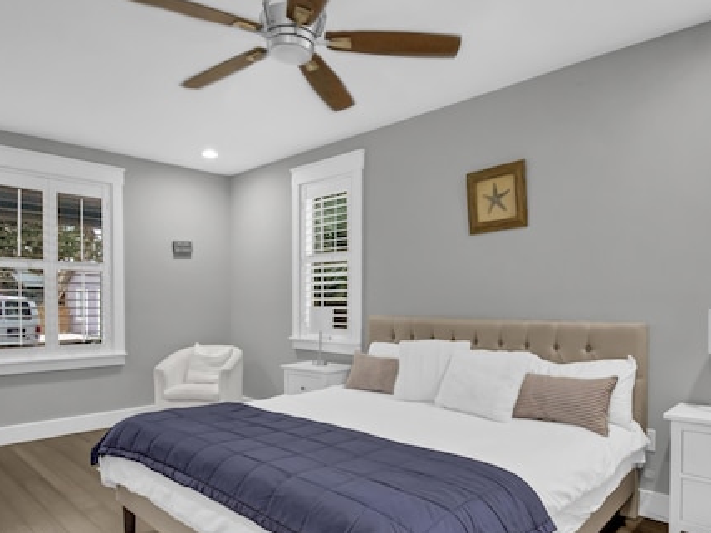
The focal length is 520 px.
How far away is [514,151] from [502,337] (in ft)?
4.31

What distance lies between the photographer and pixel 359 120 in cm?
445

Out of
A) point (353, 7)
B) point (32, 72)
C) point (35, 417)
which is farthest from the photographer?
point (35, 417)

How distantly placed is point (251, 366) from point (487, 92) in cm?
367

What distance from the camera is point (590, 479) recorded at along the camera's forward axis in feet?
7.24

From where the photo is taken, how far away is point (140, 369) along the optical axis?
17.1 ft

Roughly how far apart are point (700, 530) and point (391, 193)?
3.06 meters

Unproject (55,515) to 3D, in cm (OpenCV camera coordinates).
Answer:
(-180, 149, 289)

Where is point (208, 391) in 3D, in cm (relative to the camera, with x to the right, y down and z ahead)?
(-135, 114, 457)

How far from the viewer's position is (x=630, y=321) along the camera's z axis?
3.22 m

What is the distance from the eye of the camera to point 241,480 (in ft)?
6.20

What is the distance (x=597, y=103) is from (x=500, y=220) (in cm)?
92

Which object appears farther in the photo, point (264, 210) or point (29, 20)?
point (264, 210)

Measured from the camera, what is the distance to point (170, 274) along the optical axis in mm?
5509

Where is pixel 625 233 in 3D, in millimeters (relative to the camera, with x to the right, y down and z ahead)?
(1632, -194, 3265)

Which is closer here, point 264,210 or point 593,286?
point 593,286

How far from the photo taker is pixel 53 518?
9.34 feet

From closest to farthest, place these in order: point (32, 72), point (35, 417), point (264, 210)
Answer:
1. point (32, 72)
2. point (35, 417)
3. point (264, 210)

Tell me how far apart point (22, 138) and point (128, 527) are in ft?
11.8

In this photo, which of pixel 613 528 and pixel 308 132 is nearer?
pixel 613 528

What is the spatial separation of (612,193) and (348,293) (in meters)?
2.32

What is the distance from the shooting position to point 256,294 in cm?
574

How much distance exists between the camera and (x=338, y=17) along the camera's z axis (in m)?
2.82
